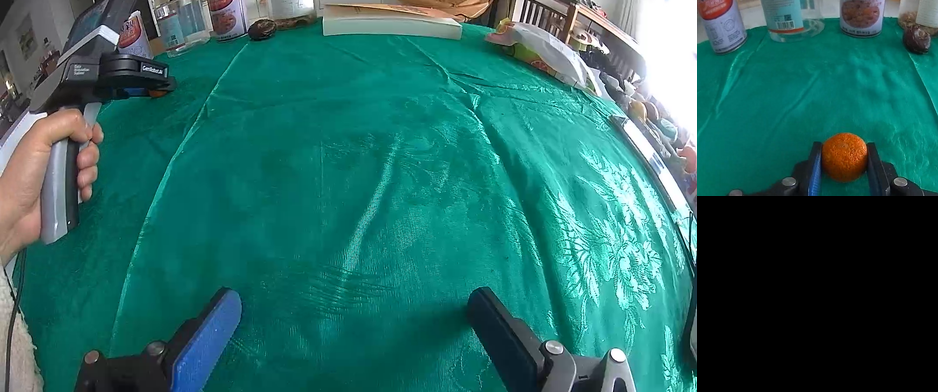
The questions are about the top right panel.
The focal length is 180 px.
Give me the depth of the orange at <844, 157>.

Maybe 10.0 centimeters.

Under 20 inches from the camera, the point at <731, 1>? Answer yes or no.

Yes.

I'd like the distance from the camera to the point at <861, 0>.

That's 19.1 centimeters.

